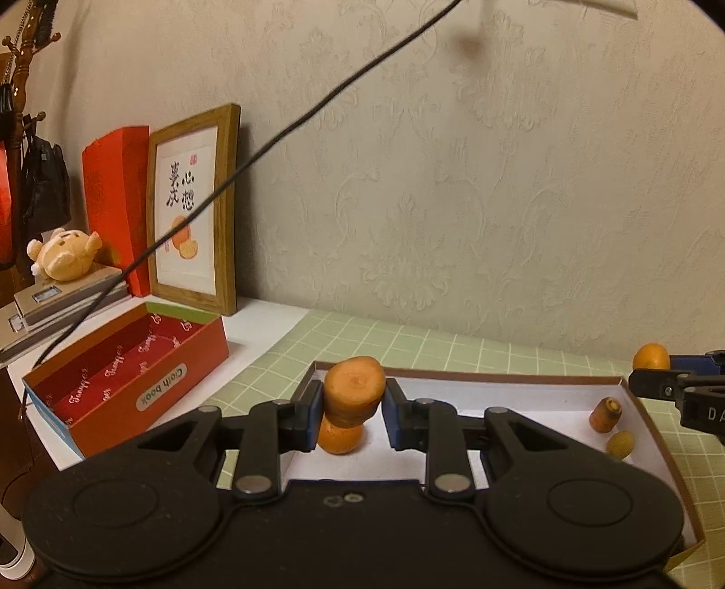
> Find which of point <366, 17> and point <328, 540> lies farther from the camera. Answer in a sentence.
Point <366, 17> sits farther back.
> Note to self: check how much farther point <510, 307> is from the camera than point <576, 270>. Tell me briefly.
Something like 6.0 cm.
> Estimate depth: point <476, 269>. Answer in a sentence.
The camera is 44.3 cm from point <476, 269>.
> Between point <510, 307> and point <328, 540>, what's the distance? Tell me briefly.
About 45.4 cm, straight-line.
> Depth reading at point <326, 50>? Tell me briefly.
About 39.1 cm from the camera.
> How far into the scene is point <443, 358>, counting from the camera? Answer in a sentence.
It's about 40.3 cm away.
